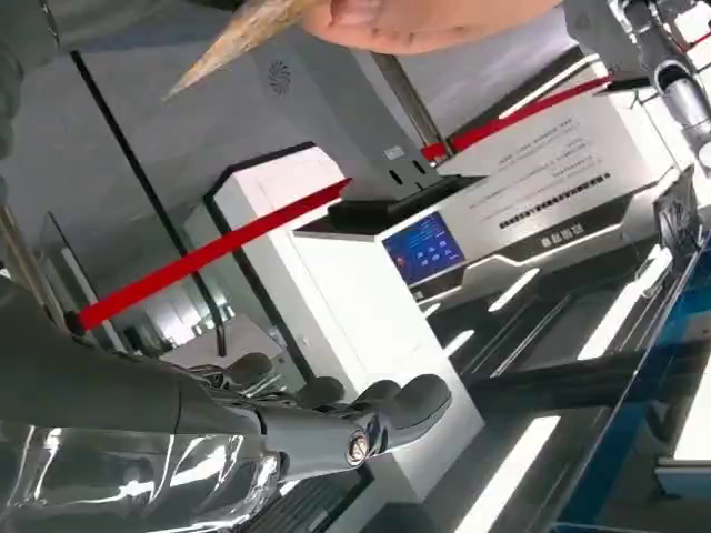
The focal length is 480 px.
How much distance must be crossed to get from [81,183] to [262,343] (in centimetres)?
155.4

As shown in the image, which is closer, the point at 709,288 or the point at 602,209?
the point at 709,288

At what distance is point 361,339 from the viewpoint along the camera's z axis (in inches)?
133.11

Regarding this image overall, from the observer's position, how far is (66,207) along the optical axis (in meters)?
2.452

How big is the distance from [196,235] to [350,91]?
9.281ft

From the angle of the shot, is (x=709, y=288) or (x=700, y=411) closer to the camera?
(x=700, y=411)

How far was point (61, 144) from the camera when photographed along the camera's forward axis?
1.974 m

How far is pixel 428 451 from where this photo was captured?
3391 millimetres

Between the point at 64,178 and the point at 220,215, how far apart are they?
141.1 centimetres

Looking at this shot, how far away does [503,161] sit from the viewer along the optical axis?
6.272 meters

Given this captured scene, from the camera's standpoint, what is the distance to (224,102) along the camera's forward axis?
2.478 meters

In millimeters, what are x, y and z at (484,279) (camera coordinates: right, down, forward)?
(1636, 164, 6202)

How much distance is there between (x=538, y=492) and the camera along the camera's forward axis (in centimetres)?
263.8

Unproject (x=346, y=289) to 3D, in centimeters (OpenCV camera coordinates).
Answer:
(-7.3, 16.4, 344.4)

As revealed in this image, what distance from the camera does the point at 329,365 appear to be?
3.352 meters

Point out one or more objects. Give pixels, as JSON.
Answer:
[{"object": "card", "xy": [241, 28]}]

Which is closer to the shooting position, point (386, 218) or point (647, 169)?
point (386, 218)

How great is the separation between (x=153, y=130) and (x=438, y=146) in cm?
143.0
